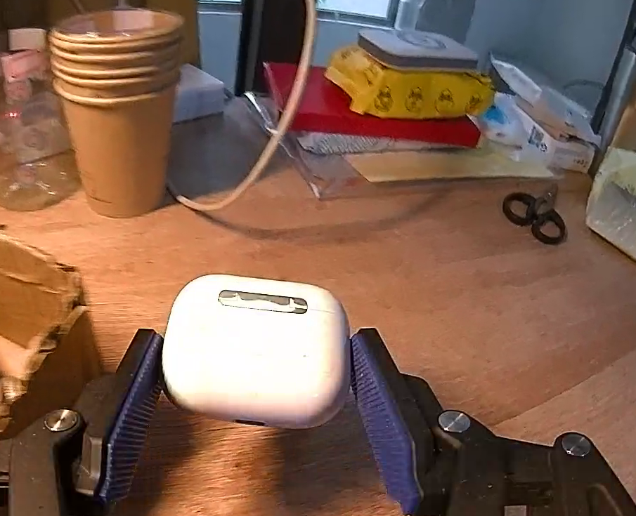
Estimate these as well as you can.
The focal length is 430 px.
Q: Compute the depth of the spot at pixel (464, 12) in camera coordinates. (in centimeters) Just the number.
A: 185.0
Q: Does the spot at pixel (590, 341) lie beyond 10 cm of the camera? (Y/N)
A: Y
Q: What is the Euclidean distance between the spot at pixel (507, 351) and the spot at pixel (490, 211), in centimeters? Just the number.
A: 13.5
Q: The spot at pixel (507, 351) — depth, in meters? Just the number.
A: 0.222
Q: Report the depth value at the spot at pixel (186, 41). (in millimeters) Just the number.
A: 350
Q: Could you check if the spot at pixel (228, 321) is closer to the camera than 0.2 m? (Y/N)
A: Y
